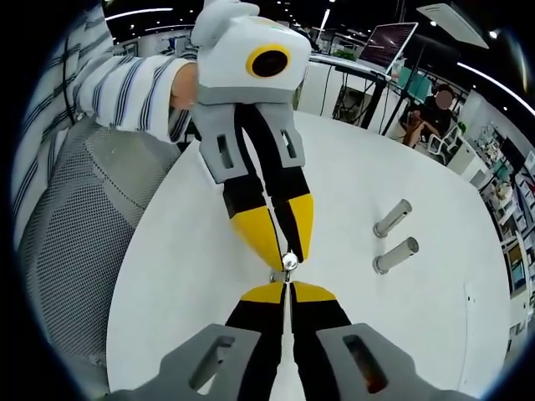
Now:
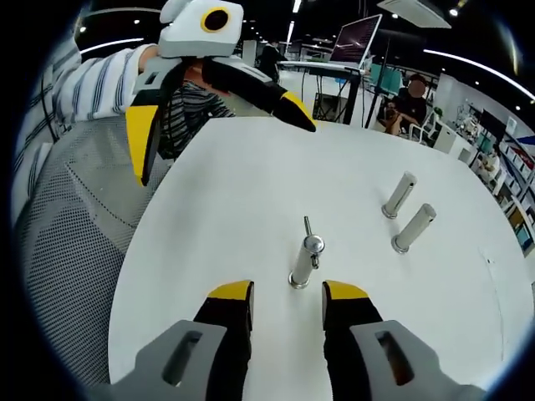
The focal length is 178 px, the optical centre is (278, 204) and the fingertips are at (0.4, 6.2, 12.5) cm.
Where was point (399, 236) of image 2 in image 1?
[382, 258]
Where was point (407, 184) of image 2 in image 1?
[401, 211]
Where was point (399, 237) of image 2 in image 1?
[382, 259]
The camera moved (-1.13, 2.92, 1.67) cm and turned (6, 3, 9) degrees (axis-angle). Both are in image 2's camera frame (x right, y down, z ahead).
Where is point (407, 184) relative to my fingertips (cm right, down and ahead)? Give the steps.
Match in image 1: (401, 211)
Lens distortion: too large to triangulate
Estimated depth ≈ 16.6 cm
Right of the camera ≈ 15.1 cm
Down from the camera ≈ -2.4 cm
Offset = (right, down, depth) - fingertips = (15.1, -2.4, 16.6) - (0.4, 6.2, 12.5) = (14.7, -8.6, 4.1) cm
Is that point where the fingertips would close? no
